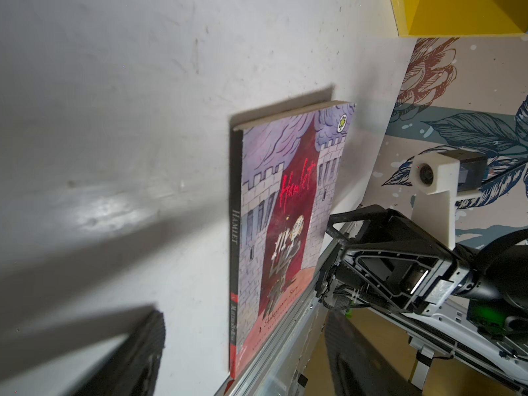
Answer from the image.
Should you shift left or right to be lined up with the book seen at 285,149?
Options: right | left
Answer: right
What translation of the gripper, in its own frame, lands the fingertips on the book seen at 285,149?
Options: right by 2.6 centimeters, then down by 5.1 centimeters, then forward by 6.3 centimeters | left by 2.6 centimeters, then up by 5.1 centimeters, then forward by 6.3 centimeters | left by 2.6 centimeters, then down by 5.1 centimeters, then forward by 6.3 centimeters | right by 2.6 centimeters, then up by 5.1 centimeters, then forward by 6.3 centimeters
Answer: right by 2.6 centimeters, then up by 5.1 centimeters, then forward by 6.3 centimeters
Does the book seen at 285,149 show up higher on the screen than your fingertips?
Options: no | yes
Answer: yes
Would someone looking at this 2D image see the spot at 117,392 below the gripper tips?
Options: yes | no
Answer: yes
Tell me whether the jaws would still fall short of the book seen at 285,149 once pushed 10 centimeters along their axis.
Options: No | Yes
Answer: No
